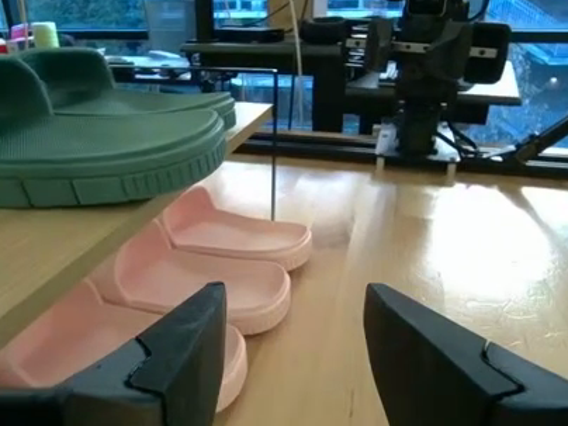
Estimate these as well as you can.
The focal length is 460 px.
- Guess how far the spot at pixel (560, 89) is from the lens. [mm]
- Around 3038 millimeters.
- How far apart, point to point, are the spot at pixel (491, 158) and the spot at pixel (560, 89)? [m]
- Around 2.853 meters.
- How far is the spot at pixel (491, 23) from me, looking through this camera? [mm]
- Around 527 millimeters.
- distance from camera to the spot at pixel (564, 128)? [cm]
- Around 65.8 centimeters.
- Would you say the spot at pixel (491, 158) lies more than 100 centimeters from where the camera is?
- No.
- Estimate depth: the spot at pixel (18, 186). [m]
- Around 0.204 meters.
